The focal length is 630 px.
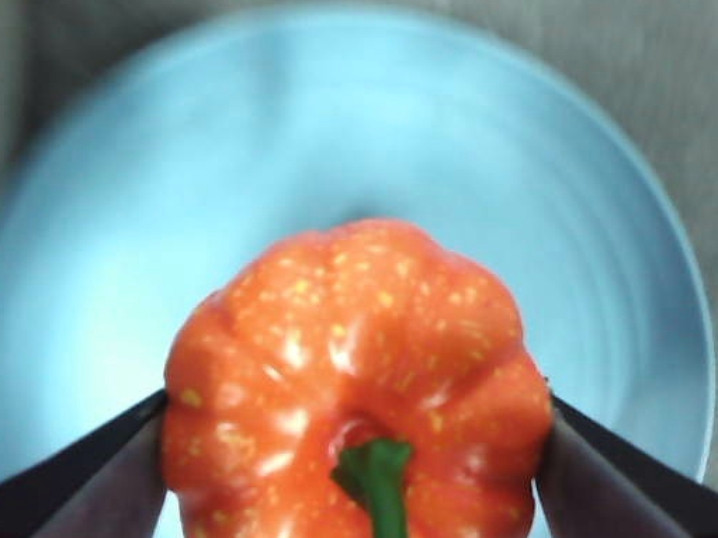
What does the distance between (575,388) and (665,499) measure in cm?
11.0

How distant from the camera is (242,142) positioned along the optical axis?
191 millimetres

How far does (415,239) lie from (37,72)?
0.143 meters

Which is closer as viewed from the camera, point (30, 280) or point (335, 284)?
point (335, 284)

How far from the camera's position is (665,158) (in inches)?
8.22

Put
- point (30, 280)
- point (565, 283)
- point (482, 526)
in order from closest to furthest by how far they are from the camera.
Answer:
point (482, 526)
point (30, 280)
point (565, 283)

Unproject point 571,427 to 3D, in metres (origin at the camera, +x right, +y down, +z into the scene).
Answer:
(0.037, 0.028, 0.112)

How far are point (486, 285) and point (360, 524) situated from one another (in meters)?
0.047

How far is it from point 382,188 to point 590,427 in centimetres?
10.5

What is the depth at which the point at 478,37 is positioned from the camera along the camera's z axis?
207mm

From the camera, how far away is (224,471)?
0.335ft

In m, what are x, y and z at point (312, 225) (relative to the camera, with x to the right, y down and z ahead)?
(-0.014, -0.013, 0.195)

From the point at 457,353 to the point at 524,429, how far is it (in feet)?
0.057

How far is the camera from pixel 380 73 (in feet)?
0.619

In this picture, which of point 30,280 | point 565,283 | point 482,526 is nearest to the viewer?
point 482,526

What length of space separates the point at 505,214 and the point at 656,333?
56mm

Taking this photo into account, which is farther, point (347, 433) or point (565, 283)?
point (565, 283)

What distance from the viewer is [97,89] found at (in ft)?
0.637

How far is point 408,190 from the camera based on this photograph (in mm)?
198

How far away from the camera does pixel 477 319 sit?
0.110 meters

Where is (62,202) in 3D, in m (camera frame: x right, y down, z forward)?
(-0.081, -0.018, 0.173)

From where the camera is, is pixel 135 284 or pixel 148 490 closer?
pixel 148 490

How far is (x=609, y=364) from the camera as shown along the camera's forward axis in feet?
0.638
